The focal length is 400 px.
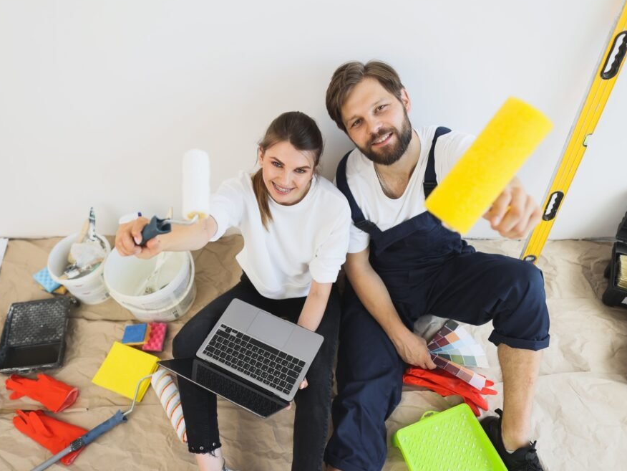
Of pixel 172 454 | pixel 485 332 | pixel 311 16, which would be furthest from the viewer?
pixel 485 332

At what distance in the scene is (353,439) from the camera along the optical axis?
1.23m

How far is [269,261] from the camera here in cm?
134

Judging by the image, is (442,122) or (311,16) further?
(442,122)

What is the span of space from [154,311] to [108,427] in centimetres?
43

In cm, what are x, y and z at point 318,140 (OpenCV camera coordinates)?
(1, -28, 117)

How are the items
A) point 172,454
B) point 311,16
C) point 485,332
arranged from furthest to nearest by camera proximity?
1. point 485,332
2. point 172,454
3. point 311,16

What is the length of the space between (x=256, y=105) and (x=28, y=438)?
1416 millimetres

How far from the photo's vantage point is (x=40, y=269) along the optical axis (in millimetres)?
1822

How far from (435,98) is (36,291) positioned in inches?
73.5

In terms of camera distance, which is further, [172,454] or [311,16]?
[172,454]

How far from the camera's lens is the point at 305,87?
1337mm

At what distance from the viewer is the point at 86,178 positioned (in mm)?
1628

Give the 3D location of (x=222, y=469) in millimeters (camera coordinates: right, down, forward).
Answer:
(-286, 736, 1254)

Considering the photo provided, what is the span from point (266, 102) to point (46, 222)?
123 cm

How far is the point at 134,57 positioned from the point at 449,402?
1.59 m

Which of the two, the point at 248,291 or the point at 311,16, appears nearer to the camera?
the point at 311,16

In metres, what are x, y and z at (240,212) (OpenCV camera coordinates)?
(-0.23, -0.07, 1.28)

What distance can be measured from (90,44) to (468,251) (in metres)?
1.46

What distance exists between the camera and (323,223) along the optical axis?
1.29 meters

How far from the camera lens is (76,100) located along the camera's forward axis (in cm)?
135

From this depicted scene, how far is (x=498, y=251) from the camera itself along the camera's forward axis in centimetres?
189

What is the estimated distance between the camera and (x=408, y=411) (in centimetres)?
144
